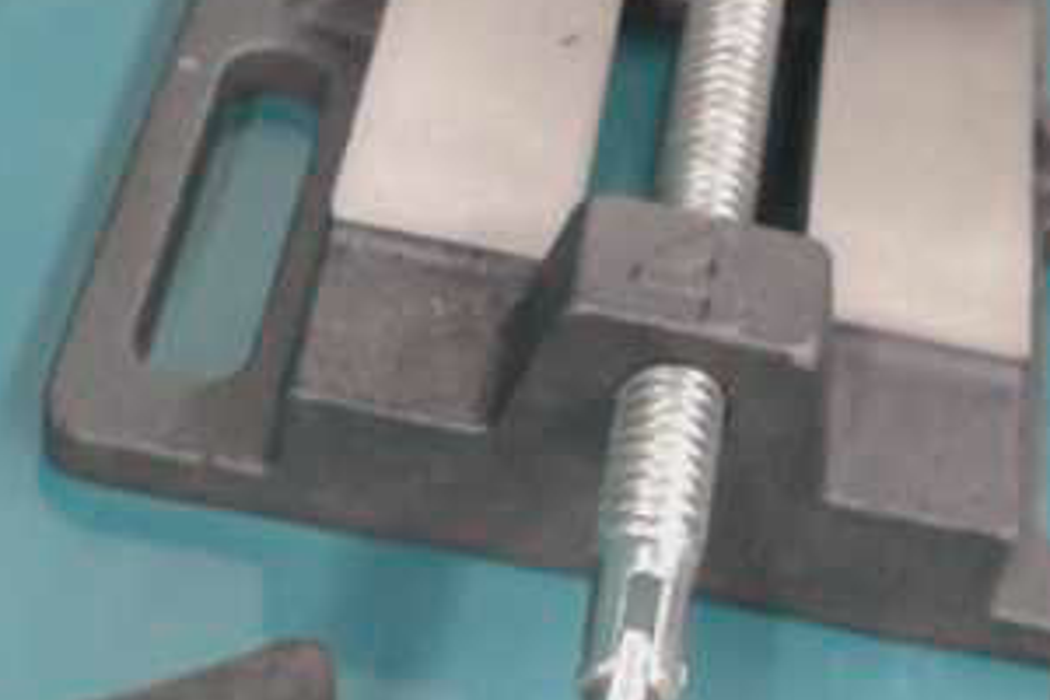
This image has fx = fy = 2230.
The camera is 0.250 m above the table.
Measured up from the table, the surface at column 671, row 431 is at 0.045 m.
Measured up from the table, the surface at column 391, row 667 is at 0.000 m.
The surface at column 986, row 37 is 0.029 m above the table.
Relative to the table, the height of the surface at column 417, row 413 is 0.027 m.
